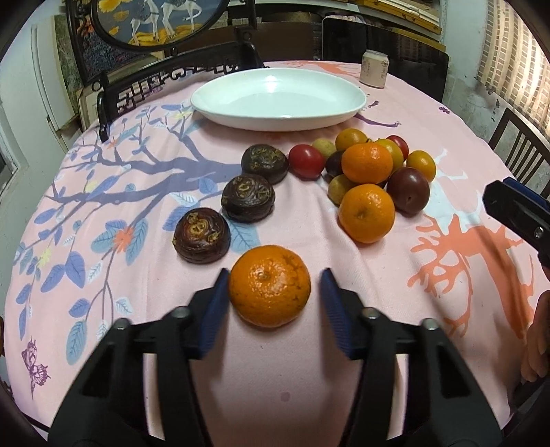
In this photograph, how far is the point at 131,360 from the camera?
1.94 inches

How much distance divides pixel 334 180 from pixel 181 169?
14.9cm

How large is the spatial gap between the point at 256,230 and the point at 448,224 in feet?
0.584

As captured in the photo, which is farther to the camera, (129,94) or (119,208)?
(129,94)

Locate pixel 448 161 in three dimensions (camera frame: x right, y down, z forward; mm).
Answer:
(241, -78, 212)

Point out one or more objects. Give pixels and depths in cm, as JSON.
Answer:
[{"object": "empty white plate", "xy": [278, 99], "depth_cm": 29.6}, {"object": "lone orange mandarin", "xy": [270, 290], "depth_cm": 9.6}]

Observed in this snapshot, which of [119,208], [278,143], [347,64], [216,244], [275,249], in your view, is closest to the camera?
[275,249]

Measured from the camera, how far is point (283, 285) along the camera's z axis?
98mm

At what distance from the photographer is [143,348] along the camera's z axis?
60mm

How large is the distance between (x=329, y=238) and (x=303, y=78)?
337 mm

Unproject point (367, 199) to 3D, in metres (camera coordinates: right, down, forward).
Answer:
(0.061, -0.012, 0.129)

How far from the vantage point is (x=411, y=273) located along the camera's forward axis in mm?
127

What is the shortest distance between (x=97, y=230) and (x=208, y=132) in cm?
17.4

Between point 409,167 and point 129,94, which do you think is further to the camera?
point 129,94

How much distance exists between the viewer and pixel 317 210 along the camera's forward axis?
16.5 cm

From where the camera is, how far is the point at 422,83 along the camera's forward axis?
46.05 inches

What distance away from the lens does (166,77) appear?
0.341 metres

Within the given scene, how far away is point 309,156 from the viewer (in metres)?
0.174
